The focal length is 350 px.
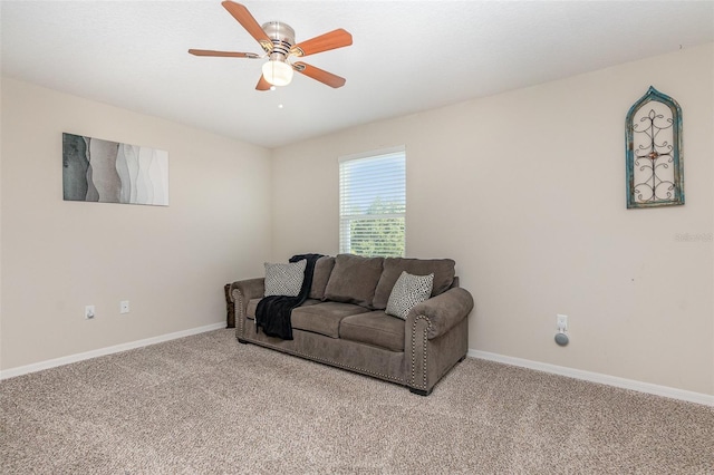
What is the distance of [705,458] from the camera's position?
1.78 meters

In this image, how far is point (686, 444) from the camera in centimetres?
190

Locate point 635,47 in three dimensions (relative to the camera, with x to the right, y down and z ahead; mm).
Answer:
(1908, -1304, 2410)

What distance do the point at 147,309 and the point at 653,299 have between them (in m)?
4.53

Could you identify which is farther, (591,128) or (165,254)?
(165,254)

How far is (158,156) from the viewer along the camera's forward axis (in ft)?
12.5

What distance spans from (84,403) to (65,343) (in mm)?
1104

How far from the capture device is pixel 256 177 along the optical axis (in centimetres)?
489

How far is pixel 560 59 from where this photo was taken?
101 inches

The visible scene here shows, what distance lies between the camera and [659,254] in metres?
2.52

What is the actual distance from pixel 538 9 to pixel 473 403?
8.09 ft

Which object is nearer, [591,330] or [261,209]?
[591,330]

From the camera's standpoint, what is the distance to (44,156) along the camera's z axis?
303 centimetres

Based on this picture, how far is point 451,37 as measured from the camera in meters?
2.27

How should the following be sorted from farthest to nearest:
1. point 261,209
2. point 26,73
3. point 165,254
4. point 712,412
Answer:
point 261,209, point 165,254, point 26,73, point 712,412

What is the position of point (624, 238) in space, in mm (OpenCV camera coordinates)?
(2009, 4, 2645)

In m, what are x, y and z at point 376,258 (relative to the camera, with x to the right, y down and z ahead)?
(0.20, 0.21, 3.64)

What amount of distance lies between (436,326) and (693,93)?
93.6 inches

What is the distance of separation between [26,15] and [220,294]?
10.3ft

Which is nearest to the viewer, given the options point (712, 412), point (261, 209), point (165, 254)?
point (712, 412)

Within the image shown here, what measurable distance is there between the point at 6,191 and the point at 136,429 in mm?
2296

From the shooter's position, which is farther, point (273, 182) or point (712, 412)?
point (273, 182)

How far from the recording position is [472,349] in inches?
131
